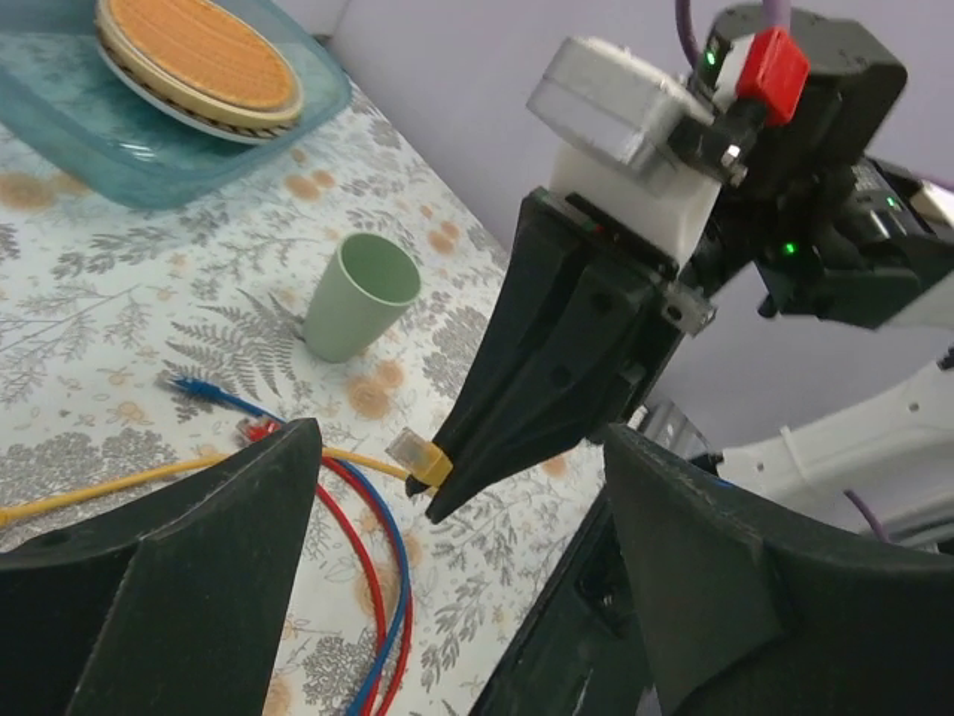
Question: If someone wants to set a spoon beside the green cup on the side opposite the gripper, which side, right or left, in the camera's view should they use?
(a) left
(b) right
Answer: a

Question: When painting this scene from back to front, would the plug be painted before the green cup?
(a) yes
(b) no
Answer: b

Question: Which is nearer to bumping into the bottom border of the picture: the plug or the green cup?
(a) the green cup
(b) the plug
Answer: b

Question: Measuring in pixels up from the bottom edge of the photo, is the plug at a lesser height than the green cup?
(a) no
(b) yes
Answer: b

